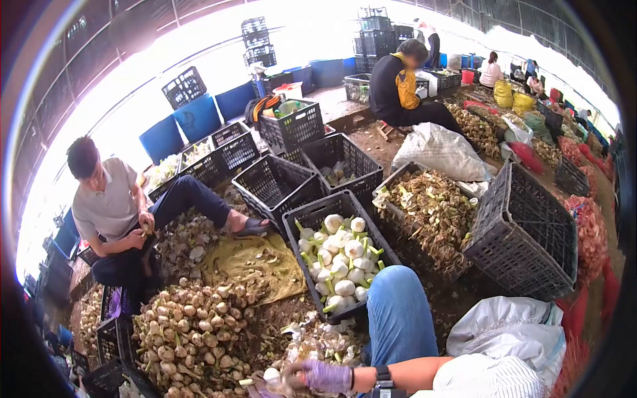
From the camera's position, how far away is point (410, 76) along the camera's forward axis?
3.683 ft

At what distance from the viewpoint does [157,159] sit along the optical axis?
2157mm

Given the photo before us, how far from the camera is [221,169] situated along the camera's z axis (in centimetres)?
137.4

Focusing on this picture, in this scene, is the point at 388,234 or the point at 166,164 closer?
the point at 388,234

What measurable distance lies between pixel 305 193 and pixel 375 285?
0.605 m

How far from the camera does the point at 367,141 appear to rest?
1607 millimetres

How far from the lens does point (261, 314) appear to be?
2.510 ft

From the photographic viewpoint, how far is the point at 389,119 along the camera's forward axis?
1.381 metres

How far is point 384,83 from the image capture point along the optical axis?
1.251 metres

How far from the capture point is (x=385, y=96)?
1.295 meters

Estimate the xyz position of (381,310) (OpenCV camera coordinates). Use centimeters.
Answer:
(14.3, 25.1, 42.1)

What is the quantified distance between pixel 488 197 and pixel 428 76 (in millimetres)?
2509

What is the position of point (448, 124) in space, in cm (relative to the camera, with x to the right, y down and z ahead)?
(110.8, -69.6, 142.4)

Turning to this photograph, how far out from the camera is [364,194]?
3.257 feet

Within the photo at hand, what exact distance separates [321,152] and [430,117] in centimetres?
95.7

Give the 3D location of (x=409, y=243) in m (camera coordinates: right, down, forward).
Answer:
(0.356, 0.158, 0.751)

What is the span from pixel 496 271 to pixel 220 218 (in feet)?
4.416

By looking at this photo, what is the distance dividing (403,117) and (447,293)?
4.006 feet

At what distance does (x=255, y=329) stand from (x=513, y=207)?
40.37 inches
